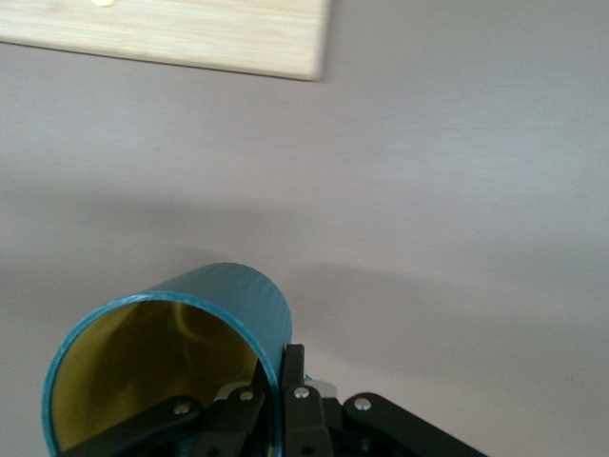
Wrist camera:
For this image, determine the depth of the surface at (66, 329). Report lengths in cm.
Roughly 32.8 centimetres.
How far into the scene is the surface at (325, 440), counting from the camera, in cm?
I'd say 8.9 centimetres.
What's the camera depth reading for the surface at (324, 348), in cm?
Around 31.5 centimetres.
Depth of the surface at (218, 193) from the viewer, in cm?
30.7 centimetres.
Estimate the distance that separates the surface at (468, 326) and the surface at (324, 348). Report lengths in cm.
roughly 12.1 centimetres
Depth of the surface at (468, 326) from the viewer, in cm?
30.4 centimetres or so.
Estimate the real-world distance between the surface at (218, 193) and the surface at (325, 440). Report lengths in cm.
It's about 24.5 centimetres.
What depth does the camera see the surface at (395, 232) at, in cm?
Around 30.0 centimetres.
